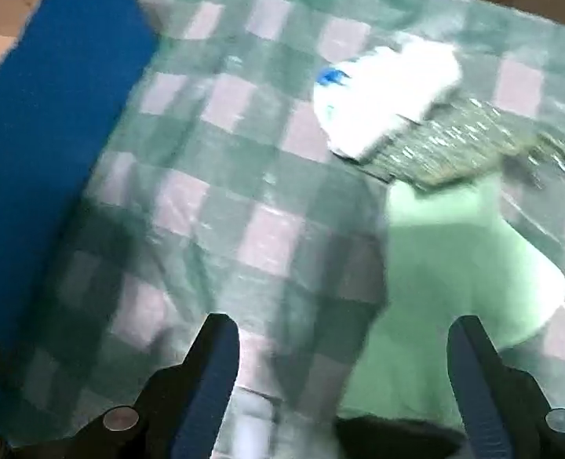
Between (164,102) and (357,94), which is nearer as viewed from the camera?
(357,94)

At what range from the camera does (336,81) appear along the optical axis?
241 mm

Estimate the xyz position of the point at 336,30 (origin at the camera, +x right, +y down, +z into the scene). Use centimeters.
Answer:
(3.3, -13.1, 30.0)

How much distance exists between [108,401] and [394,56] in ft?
0.807

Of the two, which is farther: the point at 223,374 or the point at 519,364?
the point at 519,364

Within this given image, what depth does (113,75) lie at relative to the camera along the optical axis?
0.307 m

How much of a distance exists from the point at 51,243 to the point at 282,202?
156 mm

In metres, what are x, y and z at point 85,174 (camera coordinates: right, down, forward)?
(-0.136, -0.036, 0.311)

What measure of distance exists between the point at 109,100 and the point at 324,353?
216 mm

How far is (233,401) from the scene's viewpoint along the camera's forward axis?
0.244 metres

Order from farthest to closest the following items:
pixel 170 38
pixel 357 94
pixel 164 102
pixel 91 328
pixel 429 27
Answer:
pixel 170 38, pixel 164 102, pixel 429 27, pixel 91 328, pixel 357 94

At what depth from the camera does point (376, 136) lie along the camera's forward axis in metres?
0.244

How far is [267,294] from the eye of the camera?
26.3cm

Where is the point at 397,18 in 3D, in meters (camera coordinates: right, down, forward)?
(0.074, -0.140, 0.293)

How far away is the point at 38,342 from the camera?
0.914 ft

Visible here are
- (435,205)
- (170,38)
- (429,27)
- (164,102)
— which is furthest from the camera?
(170,38)

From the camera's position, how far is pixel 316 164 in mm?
281

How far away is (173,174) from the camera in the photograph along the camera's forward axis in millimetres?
280

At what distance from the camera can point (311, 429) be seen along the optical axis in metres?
0.238

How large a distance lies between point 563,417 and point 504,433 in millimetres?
11

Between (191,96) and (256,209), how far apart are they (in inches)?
3.57

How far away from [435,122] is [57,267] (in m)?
0.249
